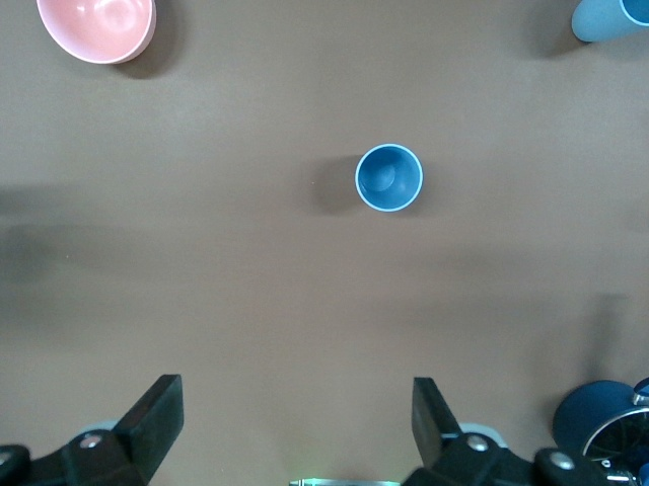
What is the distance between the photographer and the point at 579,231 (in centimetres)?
57.7

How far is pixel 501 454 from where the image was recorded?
102mm

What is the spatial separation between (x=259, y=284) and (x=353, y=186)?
203mm

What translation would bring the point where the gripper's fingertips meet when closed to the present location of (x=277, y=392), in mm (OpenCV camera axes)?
(-71, 183, 477)

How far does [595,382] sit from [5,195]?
0.956m

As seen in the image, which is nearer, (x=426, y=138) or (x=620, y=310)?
(x=426, y=138)

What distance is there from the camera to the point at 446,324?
612 millimetres

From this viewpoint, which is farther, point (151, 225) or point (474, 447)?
point (151, 225)

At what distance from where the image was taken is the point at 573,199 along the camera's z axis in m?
0.567

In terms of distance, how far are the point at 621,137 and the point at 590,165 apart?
0.054 metres

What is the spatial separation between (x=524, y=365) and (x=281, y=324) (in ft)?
1.300

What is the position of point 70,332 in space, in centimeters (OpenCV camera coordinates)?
(-40.7, 14.0, 61.7)

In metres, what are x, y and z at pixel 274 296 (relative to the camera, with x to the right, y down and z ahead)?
(-0.081, 0.079, 0.601)

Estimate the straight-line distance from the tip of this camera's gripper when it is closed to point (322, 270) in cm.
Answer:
42.9

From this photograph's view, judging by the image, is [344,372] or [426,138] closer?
[426,138]

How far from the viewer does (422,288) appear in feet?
1.961

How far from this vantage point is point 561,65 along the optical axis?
525mm

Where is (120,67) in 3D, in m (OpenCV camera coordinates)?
(-0.281, -0.241, 0.527)

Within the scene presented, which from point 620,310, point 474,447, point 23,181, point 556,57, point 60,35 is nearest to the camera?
point 474,447

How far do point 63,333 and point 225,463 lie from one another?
0.344 meters

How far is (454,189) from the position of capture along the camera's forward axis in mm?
564

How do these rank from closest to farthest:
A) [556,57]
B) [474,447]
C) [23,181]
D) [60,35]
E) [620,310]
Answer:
[474,447]
[60,35]
[556,57]
[23,181]
[620,310]

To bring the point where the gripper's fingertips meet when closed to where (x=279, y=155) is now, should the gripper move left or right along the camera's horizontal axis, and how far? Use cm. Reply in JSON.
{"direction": "left", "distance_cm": 5.6}

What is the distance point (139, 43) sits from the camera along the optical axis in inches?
18.42

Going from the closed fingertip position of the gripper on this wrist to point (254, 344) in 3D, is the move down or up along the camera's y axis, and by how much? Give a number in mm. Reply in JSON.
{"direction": "down", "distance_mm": 99}

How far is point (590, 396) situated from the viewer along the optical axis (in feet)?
2.005

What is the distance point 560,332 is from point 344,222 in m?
0.386
